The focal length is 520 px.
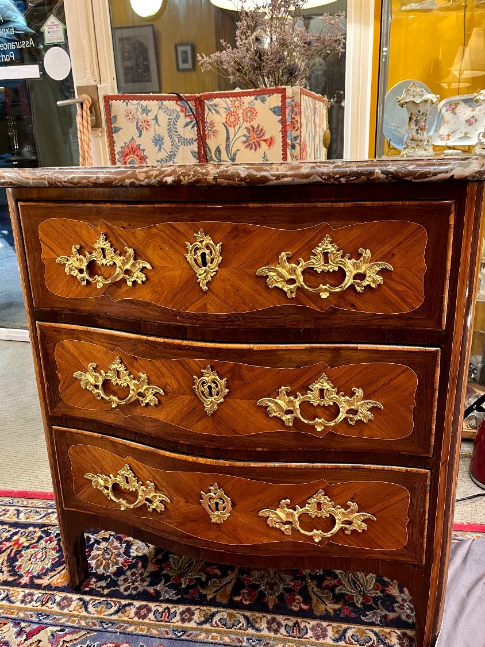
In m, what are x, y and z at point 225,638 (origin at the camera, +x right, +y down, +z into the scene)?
(-0.04, 0.69, 1.16)

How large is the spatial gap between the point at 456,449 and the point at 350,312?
328 millimetres

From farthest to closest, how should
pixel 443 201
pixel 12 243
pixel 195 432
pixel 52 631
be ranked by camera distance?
pixel 12 243
pixel 52 631
pixel 195 432
pixel 443 201

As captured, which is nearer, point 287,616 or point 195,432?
point 195,432

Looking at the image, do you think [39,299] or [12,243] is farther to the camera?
[12,243]

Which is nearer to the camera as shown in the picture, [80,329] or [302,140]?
[80,329]

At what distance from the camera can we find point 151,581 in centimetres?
133

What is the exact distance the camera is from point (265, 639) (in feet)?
3.79

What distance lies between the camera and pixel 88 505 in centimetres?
122

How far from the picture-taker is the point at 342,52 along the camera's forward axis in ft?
6.51

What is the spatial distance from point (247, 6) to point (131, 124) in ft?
1.62

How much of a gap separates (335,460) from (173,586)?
0.62 meters

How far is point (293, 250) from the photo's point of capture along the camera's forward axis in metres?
0.88

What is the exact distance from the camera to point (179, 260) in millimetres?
931

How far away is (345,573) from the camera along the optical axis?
1350 mm

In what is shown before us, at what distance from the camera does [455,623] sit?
1.15 meters

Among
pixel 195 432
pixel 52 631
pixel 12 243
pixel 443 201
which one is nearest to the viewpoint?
pixel 443 201

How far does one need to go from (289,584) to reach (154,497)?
1.51 ft

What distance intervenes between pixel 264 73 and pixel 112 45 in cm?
141

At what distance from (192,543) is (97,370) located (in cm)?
41

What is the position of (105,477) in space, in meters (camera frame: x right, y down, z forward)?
(-0.30, 0.34, 1.16)

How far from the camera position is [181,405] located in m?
1.01

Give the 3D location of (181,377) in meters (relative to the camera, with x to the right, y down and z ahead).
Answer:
(-0.12, 0.10, 1.00)
